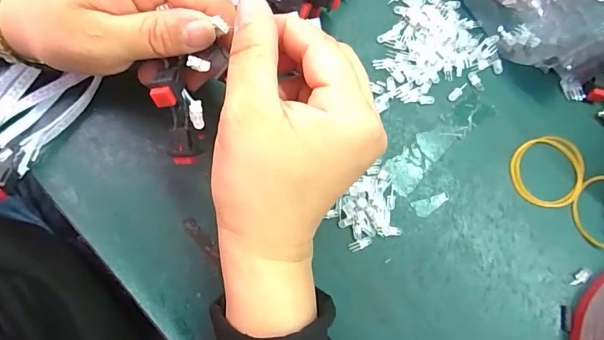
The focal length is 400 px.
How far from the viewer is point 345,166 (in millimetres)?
164

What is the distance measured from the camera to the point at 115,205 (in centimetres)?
26.1

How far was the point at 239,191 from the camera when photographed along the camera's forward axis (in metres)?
0.17

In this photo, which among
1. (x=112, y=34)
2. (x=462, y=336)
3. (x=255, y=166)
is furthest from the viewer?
(x=462, y=336)

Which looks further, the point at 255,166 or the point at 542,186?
the point at 542,186

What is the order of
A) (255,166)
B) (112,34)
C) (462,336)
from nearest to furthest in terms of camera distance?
1. (255,166)
2. (112,34)
3. (462,336)

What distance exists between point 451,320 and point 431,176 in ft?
0.29

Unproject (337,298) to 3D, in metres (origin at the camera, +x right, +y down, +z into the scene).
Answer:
(0.022, 0.078, 0.247)

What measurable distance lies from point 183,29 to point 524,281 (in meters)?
0.24

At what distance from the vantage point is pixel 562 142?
0.27 metres

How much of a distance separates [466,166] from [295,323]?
15.8 centimetres

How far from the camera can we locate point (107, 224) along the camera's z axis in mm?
258

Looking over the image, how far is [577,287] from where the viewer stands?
248 millimetres

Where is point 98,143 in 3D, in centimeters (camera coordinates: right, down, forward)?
(-13.5, -1.7, 26.8)

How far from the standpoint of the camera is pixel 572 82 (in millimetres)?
273

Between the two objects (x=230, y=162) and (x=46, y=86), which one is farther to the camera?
(x=46, y=86)

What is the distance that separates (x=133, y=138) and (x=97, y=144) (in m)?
0.02

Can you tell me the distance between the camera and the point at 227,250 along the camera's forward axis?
17.9 cm

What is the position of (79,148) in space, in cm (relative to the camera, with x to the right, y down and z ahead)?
(-14.7, -1.4, 26.8)

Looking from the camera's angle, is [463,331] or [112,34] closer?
[112,34]

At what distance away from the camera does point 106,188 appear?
0.862 ft

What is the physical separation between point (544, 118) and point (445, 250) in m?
0.11

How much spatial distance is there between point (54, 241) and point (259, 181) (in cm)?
26.6
